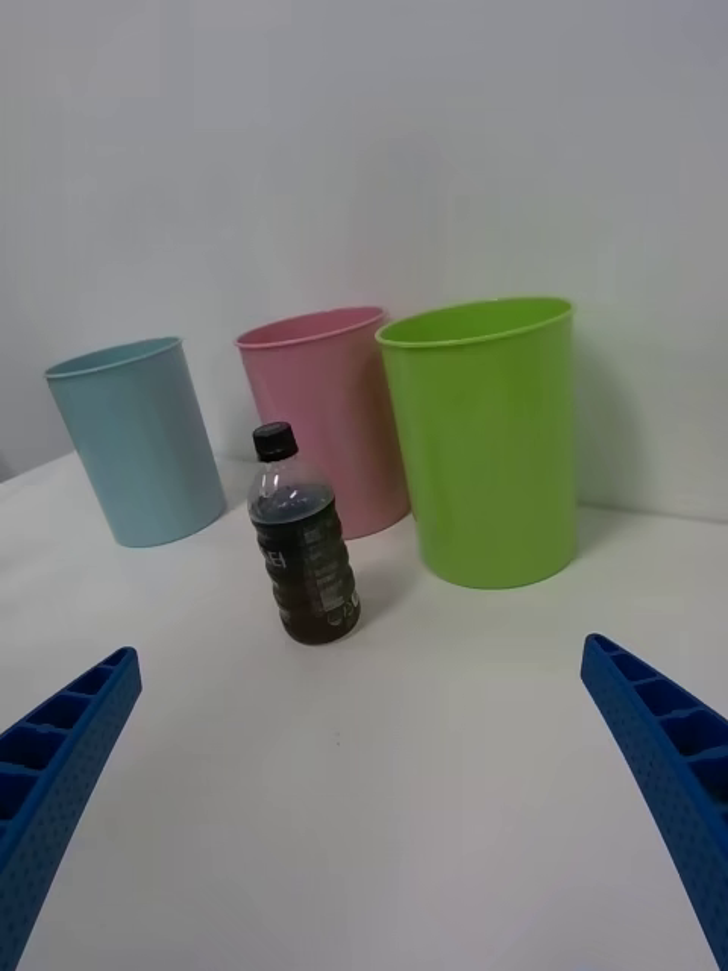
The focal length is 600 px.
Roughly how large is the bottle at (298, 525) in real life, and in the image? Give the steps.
Actual span ≈ 18.3 cm
Opposite edges: (268, 425), (332, 639)
Apparent span = sqrt((332 - 268)^2 + (639 - 425)^2) = 223 px
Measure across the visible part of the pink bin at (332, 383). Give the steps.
Actual span ≈ 26.6 cm
Opposite edges: (307, 314), (355, 537)
Apparent span = sqrt((355 - 307)^2 + (537 - 314)^2) = 228 px
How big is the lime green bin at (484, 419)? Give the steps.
Actual span ≈ 26.6 cm
Opposite edges: (470, 304), (528, 583)
Apparent span = sqrt((528 - 470)^2 + (583 - 304)^2) = 285 px
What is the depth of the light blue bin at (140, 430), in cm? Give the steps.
Actual span ≈ 14.4 cm
Opposite edges: (82, 460), (203, 426)
Apparent span = sqrt((203 - 82)^2 + (460 - 426)^2) = 126 px
Distance = focal length * actual span / apparent span = 600 * 14.4 / 126 = 68.6 cm
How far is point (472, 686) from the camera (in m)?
0.422
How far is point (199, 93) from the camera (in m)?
0.677
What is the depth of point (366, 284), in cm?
66.5
